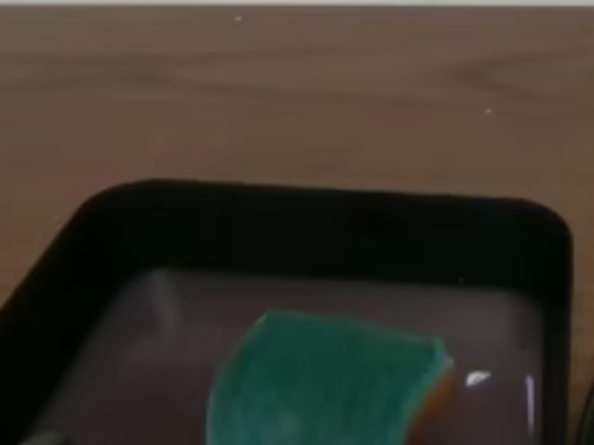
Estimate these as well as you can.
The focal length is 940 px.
- Tell me if pixel column 325, row 12 is nearer to the camera than 1000 mm. Write 1 for yes and 0 for no.
- 1
- Can you tell how far pixel column 81, row 409 is from the camera? (in millimeters)
- approximately 346 mm
- What distance is pixel column 492, row 340 from the camera at? (in millimeters)
- approximately 345 mm
